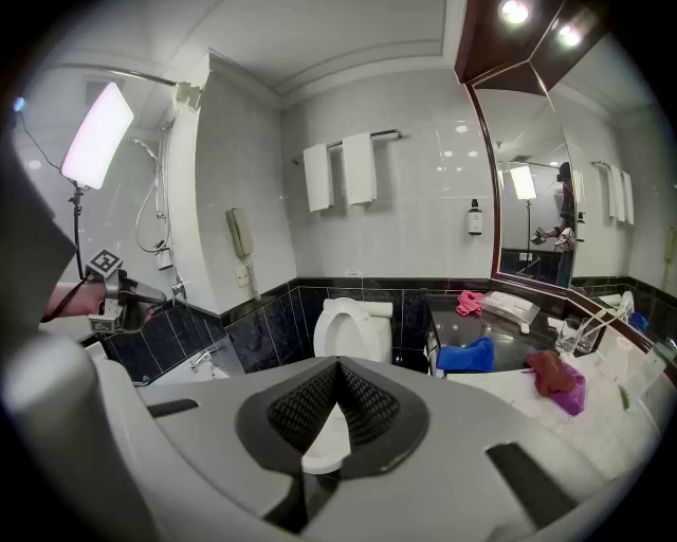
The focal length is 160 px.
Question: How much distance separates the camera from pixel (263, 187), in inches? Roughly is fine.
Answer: 31 in.

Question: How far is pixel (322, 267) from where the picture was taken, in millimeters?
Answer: 989 mm.

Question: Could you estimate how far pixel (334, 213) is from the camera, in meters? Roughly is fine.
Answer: 0.86 m.

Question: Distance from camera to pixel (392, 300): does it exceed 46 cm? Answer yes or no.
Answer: Yes.

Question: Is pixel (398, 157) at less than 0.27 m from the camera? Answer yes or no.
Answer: No.

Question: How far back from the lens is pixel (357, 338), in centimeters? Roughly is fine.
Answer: 76 cm.

